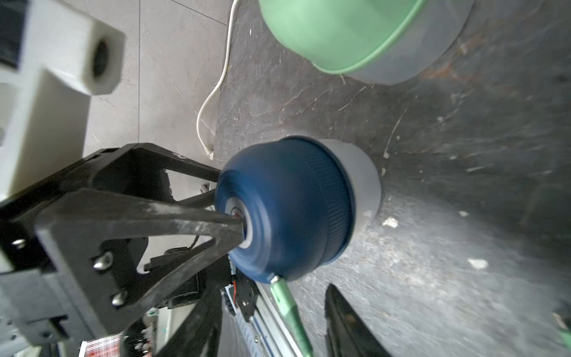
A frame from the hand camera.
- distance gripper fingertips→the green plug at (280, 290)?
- 0.3 centimetres.
